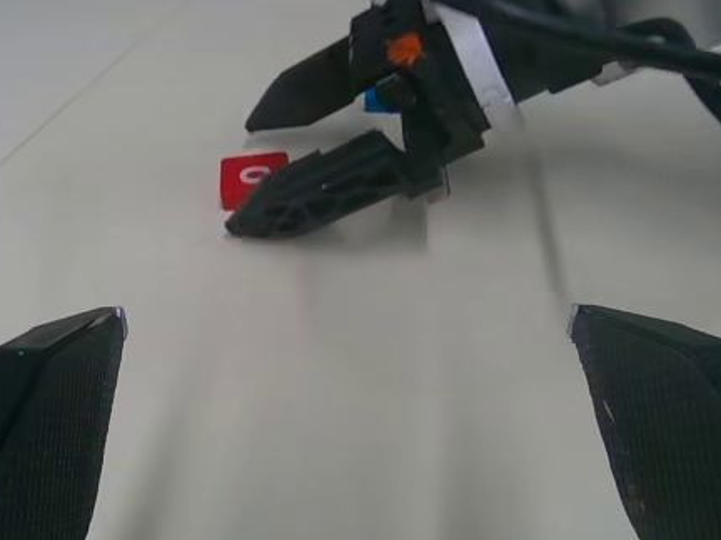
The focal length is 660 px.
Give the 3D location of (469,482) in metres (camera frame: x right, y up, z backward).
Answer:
(0.029, -0.057, -0.178)

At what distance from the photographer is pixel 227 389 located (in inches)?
8.07

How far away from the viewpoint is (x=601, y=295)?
235 mm

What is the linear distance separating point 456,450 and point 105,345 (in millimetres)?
119

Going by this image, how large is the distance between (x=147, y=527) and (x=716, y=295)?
0.196 metres

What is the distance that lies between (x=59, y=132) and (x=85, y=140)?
0.023 metres

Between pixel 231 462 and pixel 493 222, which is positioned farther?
pixel 493 222

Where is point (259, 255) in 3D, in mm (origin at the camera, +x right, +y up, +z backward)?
(-40, 5, -258)

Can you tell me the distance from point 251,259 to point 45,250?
3.56 inches

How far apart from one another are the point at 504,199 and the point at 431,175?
0.063m

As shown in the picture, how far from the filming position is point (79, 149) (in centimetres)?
33.7

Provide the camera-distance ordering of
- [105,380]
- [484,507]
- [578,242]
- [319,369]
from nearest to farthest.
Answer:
1. [105,380]
2. [484,507]
3. [319,369]
4. [578,242]

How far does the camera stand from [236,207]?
285 mm

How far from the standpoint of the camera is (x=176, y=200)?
0.292 metres

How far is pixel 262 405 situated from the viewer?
0.654 ft

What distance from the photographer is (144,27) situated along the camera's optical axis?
48.6cm

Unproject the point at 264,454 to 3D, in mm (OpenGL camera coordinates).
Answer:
(-28, -53, -186)

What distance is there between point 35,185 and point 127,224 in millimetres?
68

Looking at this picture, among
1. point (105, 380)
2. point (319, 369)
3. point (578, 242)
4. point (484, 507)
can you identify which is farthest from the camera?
point (578, 242)

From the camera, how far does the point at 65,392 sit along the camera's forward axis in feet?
0.251

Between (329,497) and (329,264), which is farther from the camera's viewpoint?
(329,264)

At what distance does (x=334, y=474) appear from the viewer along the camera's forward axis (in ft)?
0.591
